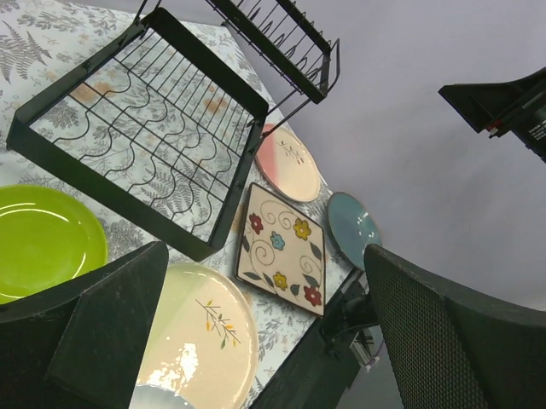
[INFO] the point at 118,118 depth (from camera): 50.6 centimeters
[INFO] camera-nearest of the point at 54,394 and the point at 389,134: the point at 54,394
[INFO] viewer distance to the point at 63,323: 7.5 centimeters
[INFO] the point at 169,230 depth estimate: 43.4 centimeters
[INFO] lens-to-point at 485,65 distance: 66.9 centimeters
